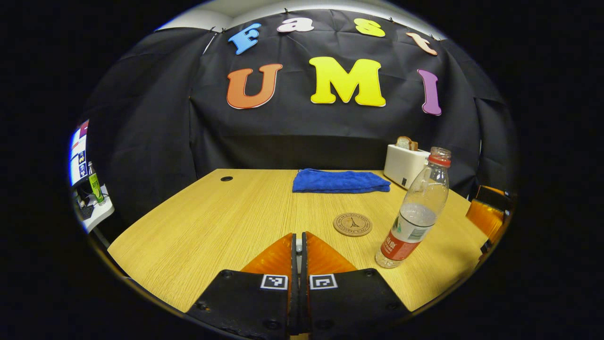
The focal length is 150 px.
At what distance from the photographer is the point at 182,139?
24.84 inches

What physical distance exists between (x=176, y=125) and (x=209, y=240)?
0.75 m

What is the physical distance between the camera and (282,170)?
2.300 feet

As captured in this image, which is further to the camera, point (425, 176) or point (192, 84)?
point (192, 84)

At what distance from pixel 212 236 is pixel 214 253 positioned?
0.06 metres

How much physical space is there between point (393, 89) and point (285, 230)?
74.4cm

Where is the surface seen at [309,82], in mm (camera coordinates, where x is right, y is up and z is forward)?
(39, 464, 560)

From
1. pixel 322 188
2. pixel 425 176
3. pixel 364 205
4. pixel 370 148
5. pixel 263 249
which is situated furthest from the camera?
pixel 370 148

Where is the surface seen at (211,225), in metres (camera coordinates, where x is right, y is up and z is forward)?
(-0.207, -0.136, 0.285)

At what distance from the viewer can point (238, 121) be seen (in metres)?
0.65

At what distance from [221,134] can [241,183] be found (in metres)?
0.36

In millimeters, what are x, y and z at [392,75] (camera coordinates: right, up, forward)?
(426, 516, 455)

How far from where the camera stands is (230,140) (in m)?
0.69

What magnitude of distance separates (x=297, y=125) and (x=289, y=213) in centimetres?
43.2

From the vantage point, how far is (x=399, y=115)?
51.4 centimetres

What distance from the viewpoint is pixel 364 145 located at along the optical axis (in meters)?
0.60

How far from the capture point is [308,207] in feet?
1.27

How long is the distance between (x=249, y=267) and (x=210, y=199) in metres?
0.40

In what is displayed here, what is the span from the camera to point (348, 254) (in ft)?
0.72

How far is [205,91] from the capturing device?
60.1 cm

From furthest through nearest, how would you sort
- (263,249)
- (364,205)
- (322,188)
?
(322,188) → (364,205) → (263,249)

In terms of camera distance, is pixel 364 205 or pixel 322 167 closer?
pixel 364 205
